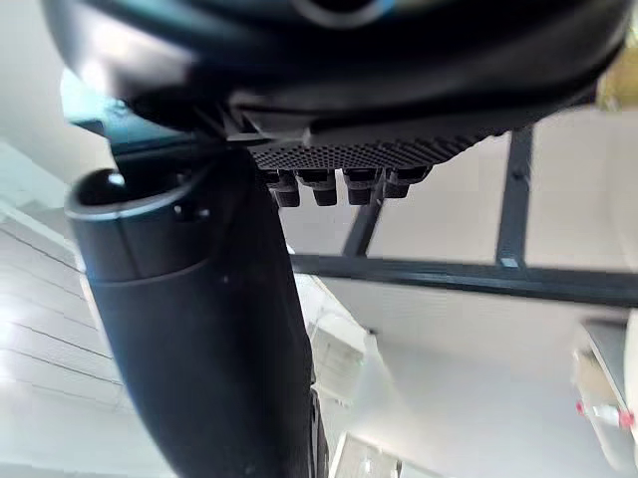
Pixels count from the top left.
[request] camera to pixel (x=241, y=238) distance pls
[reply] 0.05 meters
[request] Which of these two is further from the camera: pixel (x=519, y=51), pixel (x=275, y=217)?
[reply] pixel (x=275, y=217)
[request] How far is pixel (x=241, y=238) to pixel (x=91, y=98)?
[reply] 0.03 meters
